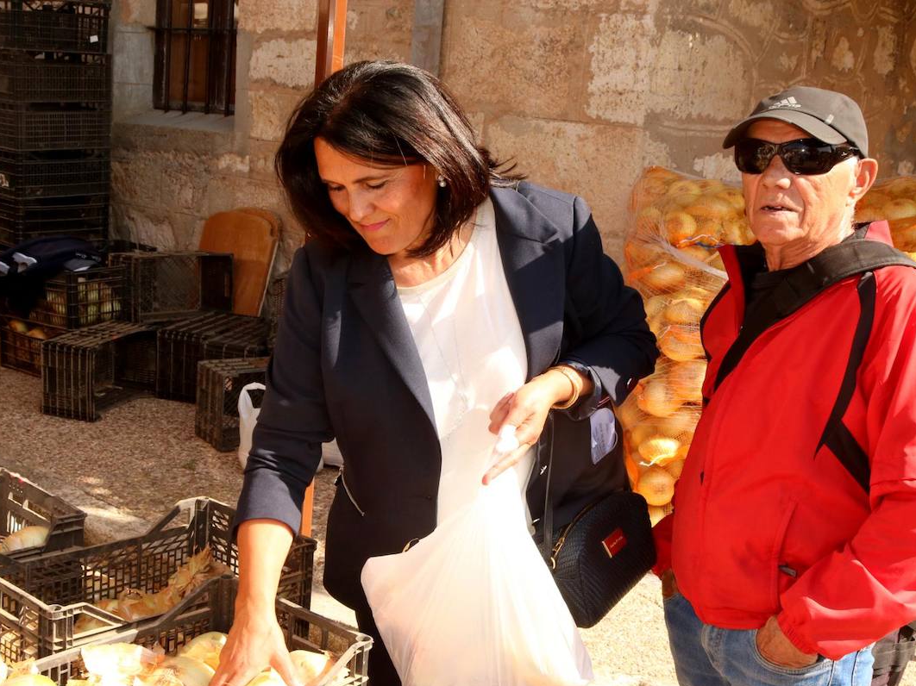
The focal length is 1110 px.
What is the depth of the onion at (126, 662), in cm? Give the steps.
Edges: (81, 658), (162, 658)
True size ≈ 15.6 cm
Size in pixels = 162 - 81 = 81 px
Distance from the camera = focal length · true size / size in pixels = 1110 · 15.6 / 81 = 213.8 cm
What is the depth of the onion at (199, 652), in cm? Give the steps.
Edges: (179, 649), (218, 666)
True size ≈ 8.7 cm
Size in pixels = √((218 - 179)² + (666 - 649)²) = 43 px
Distance from the camera = focal length · true size / size in pixels = 1110 · 8.7 / 43 = 224.6 cm
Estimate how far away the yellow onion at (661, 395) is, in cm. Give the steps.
Edges: (636, 401), (682, 401)
True size ≈ 18.3 cm
Size in pixels = 682 - 636 = 46 px
Distance from the camera = focal length · true size / size in pixels = 1110 · 18.3 / 46 = 441.6 cm
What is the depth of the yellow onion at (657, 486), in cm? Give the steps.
Edges: (634, 487), (674, 487)
True size ≈ 15.8 cm
Size in pixels = 674 - 634 = 40 px
Distance from the camera = focal length · true size / size in pixels = 1110 · 15.8 / 40 = 438.4 cm
